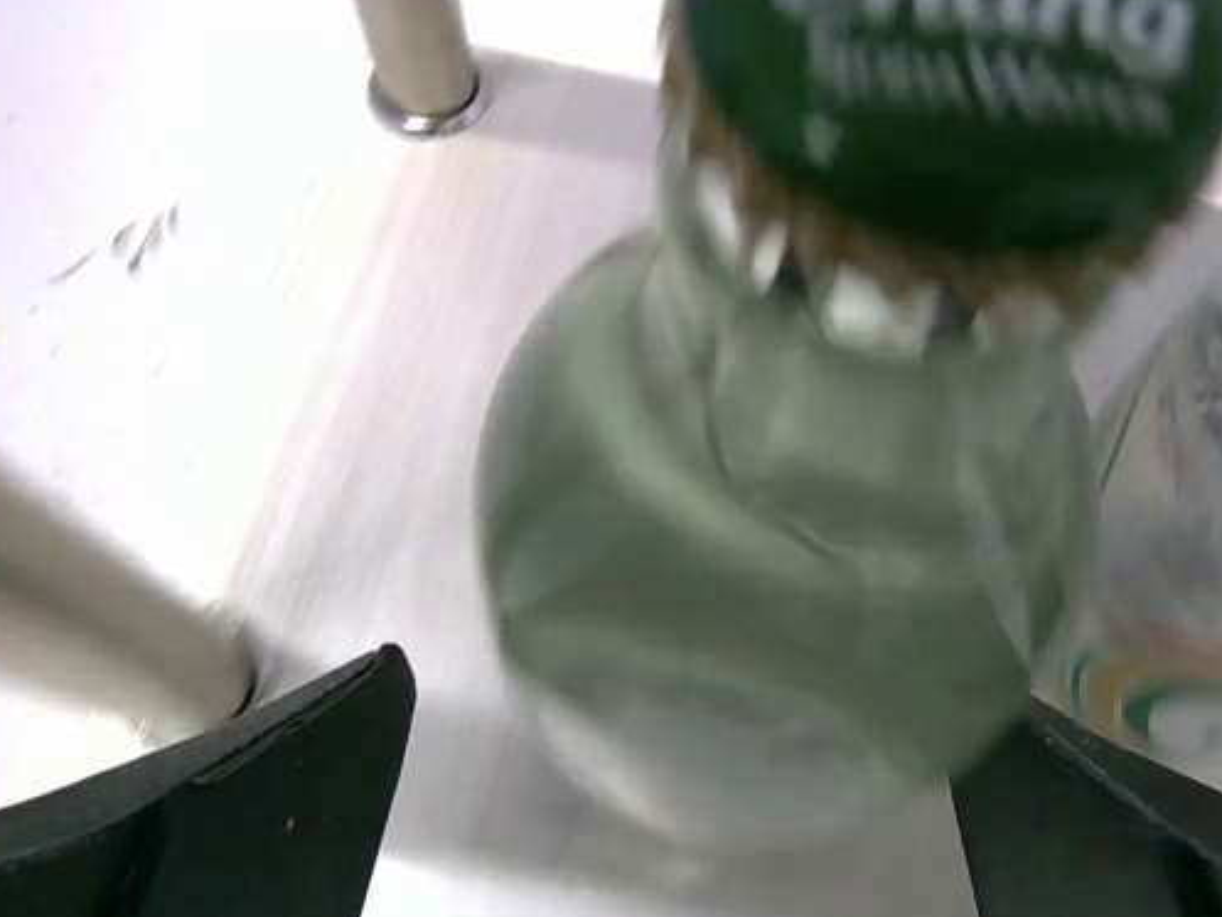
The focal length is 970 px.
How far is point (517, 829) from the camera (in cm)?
18.7
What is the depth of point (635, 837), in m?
0.188
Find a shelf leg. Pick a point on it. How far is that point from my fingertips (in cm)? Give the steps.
Where the fingertips would meet: pixel (673, 681), depth ≈ 14.9 cm
Shelf leg: pixel (411, 47), depth ≈ 22.0 cm
Ahead = object depth − fingertip depth = 22.0 − 14.9 = 7.1 cm
Right of the fingertips ≈ -6.3 cm
Down from the fingertips ≈ -13.8 cm
Total distance = √(ahead² + right² + down²) = √(7.1² + (-6.3)² + (-13.8)²) = 16.7 cm
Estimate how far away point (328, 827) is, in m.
0.120
